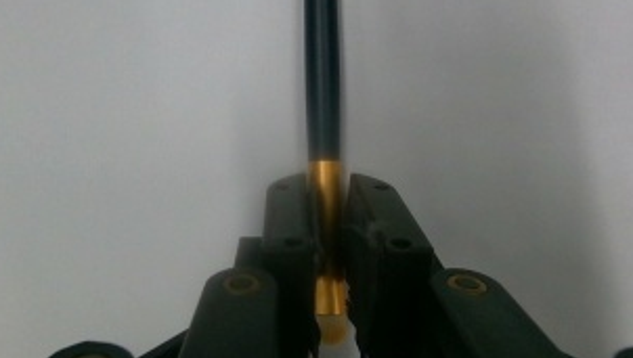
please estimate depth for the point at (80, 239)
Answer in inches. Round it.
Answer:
around 4 in
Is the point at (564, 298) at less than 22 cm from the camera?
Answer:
yes
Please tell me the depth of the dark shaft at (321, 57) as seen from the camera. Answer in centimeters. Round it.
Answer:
around 10 cm
